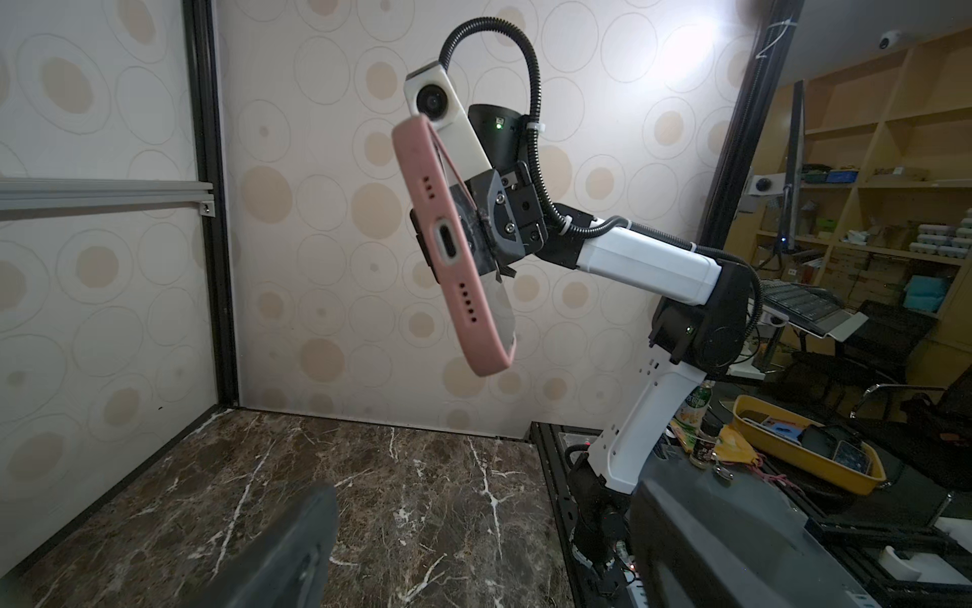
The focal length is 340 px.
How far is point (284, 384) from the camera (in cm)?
81.3
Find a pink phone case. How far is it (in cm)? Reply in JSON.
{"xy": [413, 136], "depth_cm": 9.1}
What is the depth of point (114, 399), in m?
0.551
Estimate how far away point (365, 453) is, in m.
0.677
